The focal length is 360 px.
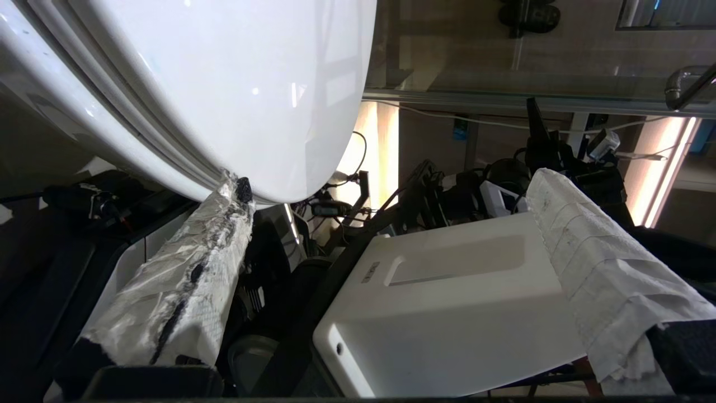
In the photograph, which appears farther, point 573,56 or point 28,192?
point 573,56

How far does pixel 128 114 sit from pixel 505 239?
0.336 meters

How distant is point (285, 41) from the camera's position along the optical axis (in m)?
0.248

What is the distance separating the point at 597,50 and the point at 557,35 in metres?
0.146

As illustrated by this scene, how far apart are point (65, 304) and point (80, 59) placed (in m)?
0.306

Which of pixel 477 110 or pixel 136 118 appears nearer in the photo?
pixel 136 118

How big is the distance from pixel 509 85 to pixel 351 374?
1033 mm

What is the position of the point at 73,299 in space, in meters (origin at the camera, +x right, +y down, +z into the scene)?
(-0.282, 0.091, 0.356)

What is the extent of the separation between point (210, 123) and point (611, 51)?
1.514 m

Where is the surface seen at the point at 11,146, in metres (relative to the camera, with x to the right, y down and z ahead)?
(-0.434, -0.077, 0.450)

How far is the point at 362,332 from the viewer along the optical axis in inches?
13.82

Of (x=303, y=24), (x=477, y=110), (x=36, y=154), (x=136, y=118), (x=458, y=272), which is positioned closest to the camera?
(x=136, y=118)

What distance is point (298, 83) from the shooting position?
27.0 cm

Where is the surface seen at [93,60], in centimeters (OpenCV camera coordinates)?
(-11.4, -6.3, 15.3)

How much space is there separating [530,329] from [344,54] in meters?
0.289

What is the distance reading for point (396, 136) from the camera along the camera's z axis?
1.283 metres

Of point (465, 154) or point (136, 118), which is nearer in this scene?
point (136, 118)

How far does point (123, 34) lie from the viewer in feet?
0.483

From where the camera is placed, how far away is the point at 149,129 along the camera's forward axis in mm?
183

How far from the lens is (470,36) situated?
1.353m

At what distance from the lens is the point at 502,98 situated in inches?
43.21

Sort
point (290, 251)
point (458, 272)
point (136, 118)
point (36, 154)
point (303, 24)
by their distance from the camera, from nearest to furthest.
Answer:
point (136, 118), point (303, 24), point (458, 272), point (36, 154), point (290, 251)

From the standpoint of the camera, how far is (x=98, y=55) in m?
0.153
